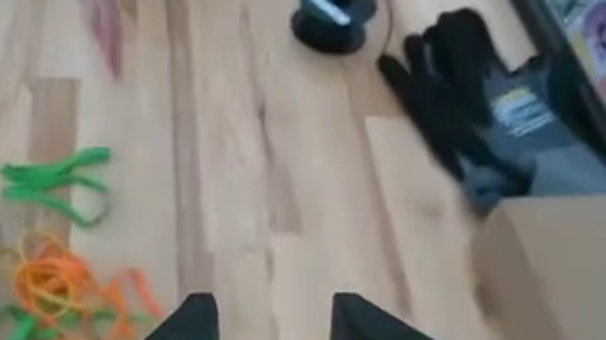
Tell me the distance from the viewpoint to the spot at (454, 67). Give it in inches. 20.6 inches
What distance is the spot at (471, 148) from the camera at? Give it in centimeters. 48.2 centimeters
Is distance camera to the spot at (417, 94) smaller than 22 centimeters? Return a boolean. False
